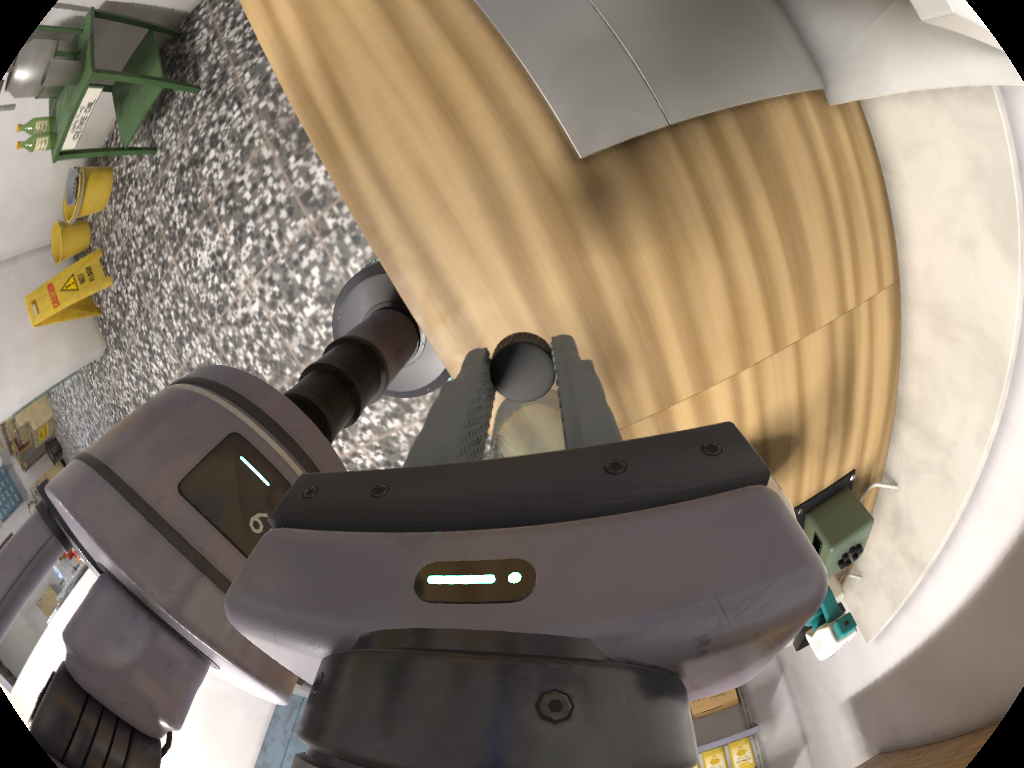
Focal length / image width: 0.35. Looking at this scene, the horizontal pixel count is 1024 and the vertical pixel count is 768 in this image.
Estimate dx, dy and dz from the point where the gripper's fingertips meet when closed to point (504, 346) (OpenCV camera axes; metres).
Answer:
(-0.009, -0.007, -0.016)

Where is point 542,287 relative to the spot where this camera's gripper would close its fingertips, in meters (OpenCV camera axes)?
(0.022, -0.075, 0.127)

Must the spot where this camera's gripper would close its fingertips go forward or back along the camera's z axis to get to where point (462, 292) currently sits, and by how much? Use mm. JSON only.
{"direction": "forward", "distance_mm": 131}

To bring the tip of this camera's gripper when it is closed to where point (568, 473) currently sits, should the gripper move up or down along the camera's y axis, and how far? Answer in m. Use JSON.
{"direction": "down", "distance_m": 0.029}

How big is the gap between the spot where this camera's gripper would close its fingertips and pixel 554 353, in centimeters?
3.2

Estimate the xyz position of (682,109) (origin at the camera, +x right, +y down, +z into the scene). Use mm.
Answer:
(147, -237, 221)

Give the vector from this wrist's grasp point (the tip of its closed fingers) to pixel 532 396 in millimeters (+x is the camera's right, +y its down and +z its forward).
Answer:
(5, 17, -6)

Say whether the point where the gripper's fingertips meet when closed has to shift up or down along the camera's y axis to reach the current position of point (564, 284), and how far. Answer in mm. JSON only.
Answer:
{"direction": "up", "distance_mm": 78}

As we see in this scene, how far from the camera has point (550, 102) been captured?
0.23m

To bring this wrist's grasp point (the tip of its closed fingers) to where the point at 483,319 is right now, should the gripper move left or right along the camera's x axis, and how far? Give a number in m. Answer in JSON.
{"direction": "left", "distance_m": 0.032}

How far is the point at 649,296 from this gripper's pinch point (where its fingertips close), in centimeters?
18.8

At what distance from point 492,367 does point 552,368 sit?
29 millimetres

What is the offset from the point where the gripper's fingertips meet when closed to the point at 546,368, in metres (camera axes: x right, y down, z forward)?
(0.011, 0.003, -0.013)

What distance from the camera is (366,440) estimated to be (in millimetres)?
1453

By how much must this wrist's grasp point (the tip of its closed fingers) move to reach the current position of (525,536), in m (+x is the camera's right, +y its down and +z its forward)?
(-0.004, 0.036, -0.130)

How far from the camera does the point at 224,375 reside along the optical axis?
0.31 meters

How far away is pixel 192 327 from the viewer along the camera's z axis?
1247mm

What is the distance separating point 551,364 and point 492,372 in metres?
0.03

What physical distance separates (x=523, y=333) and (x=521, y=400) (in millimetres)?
34

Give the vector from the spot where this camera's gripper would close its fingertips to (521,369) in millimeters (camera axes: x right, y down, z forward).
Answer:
(-1, 4, -12)
